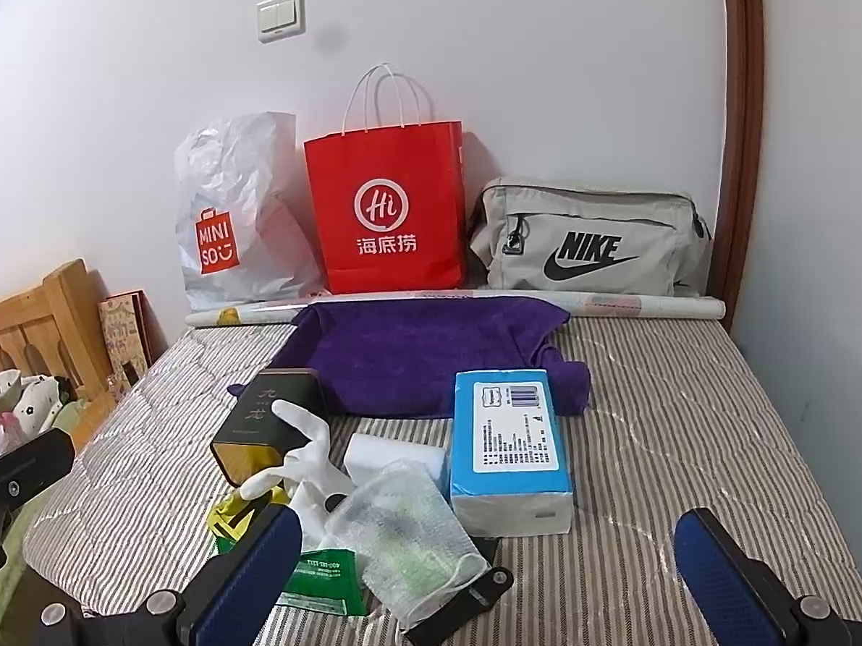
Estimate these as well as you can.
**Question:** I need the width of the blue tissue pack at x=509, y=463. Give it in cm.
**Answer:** 8.8 cm.

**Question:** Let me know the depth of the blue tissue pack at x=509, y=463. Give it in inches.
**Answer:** 13.1 in.

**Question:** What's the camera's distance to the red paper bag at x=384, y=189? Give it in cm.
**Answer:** 61.3 cm.

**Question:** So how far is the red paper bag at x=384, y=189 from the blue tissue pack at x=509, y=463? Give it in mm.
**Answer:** 480 mm.

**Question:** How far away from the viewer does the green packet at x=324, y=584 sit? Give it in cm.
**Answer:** 28.4 cm.

